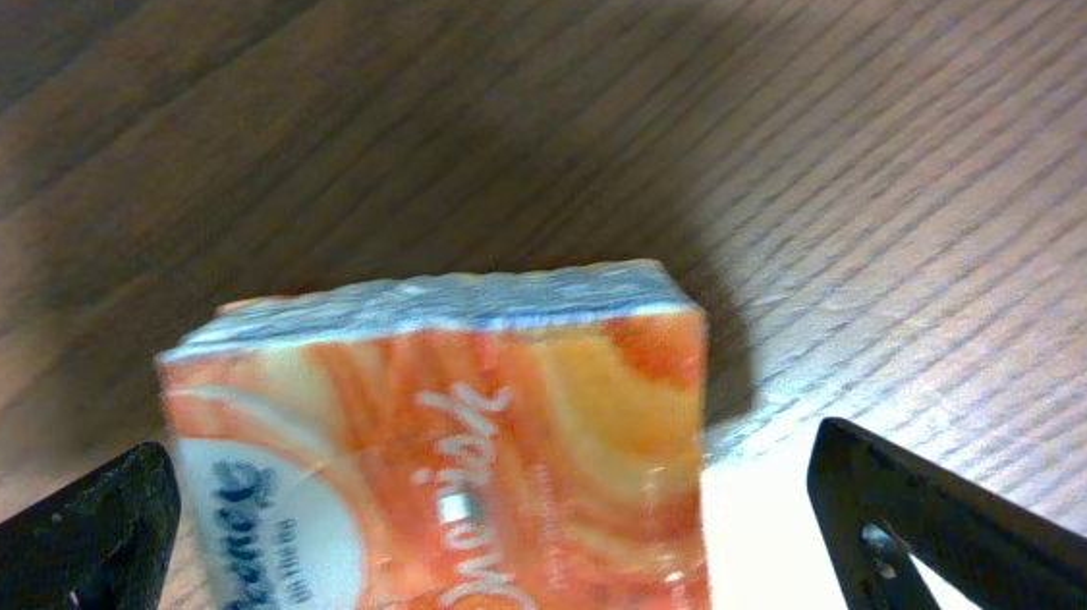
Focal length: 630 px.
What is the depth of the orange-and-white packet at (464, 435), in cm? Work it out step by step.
Real size ≈ 6.7 cm
Edge pixels: (175, 438), (700, 434)
Apparent size = √((700 − 175)² + (438 − 434)²) = 525 px
Distance from the camera = focal length × real size ÷ apparent size = 630 × 6.7 ÷ 525 = 8.0 cm
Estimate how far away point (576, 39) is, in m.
0.100
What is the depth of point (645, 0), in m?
0.099
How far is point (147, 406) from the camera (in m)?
0.111
